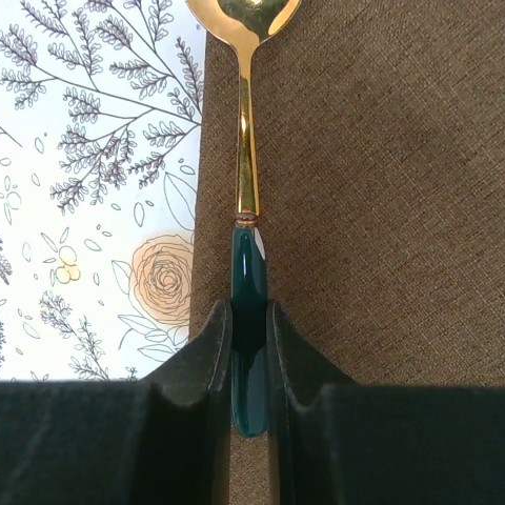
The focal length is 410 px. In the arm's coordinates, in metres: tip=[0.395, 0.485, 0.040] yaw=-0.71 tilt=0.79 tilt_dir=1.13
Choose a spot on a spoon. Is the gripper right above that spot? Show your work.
Spoon: at (242, 23)
Where the gripper would land: (252, 310)
Error right in the image ≈ -0.001 m
Error up in the image ≈ 0.095 m
Image right, in the arm's axes = (cos(yaw), sin(yaw)) = (cos(-0.71), sin(-0.71)) = (0.758, -0.652)
Image up, in the arm's axes = (-sin(yaw), cos(yaw)) = (0.652, 0.758)
Move = error right × image right + error up × image up = -0.001 × (0.758, -0.652) + 0.095 × (0.652, 0.758) = (0.061, 0.073) m
Target = tip + move = (0.395, 0.485) + (0.061, 0.073) = (0.456, 0.558) m
Length of the move = √(0.061² + 0.073²) = 0.095 m
Lined up (within 0.02 m)? 0.095 ≥ 0.02, so no
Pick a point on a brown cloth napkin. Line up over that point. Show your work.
Brown cloth napkin: at (425, 126)
Where the gripper would land: (252, 310)
Error right in the image ≈ 0.057 m
Error up in the image ≈ 0.064 m
Image right, in the arm's axes = (cos(yaw), sin(yaw)) = (cos(-0.71), sin(-0.71)) = (0.758, -0.652)
Image up, in the arm's axes = (-sin(yaw), cos(yaw)) = (0.652, 0.758)
Move = error right × image right + error up × image up = 0.057 × (0.758, -0.652) + 0.064 × (0.652, 0.758) = (0.085, 0.011) m
Target = tip + move = (0.395, 0.485) + (0.085, 0.011) = (0.480, 0.496) m
Length of the move = √(0.085² + 0.011²) = 0.086 m
Lined up before moving (within 0.02 m)? 0.086 ≥ 0.02, so no
